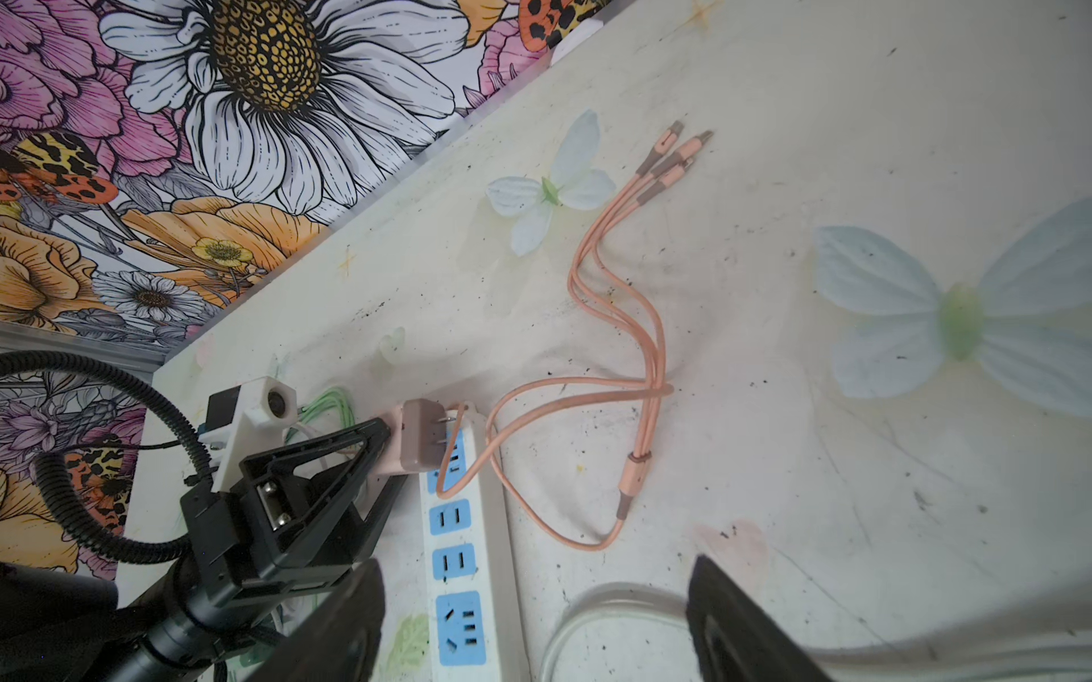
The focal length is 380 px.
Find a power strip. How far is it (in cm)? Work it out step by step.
Location: (467, 567)
Opposite edges: (427, 579), (513, 573)
Apparent span = sqrt((513 - 427)**2 + (579 - 573)**2) = 86 px
Real span ~ 5.4 cm
Distance from the camera = focal length * real span / apparent span = 380 * 5.4 / 86 = 23.9 cm
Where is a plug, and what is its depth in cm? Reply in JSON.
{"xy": [421, 444], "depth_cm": 23.6}
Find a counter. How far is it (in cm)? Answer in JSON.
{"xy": [828, 148], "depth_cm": 20.6}
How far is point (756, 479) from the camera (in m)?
0.189
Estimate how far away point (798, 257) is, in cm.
20.1
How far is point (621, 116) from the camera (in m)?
0.280
